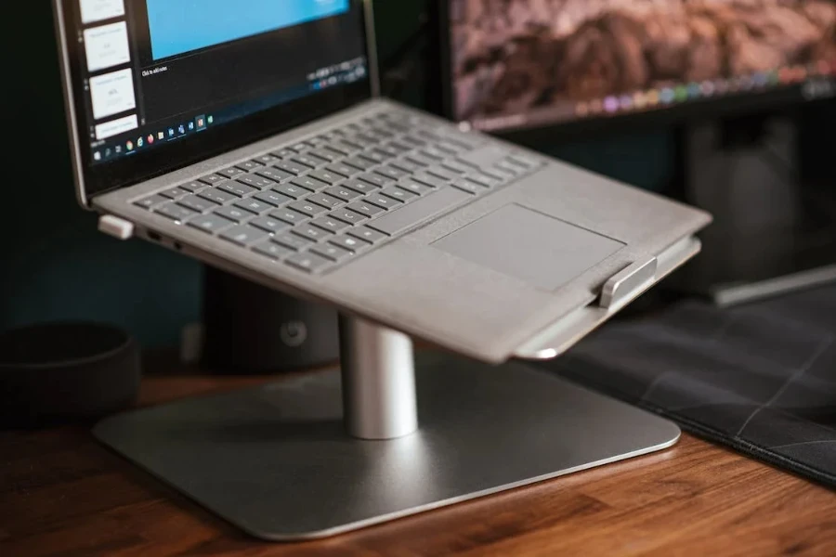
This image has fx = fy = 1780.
the keyboard key at pixel (419, 211) / the aluminum desk stand at pixel (377, 439) distance: 129 millimeters
the aluminum desk stand at pixel (377, 439) size along longest axis: 309 millimeters
the aluminum desk stand at pixel (377, 439) camera range: 976 millimeters
the dark cylindrical object at pixel (263, 329) depth value: 1091 millimeters
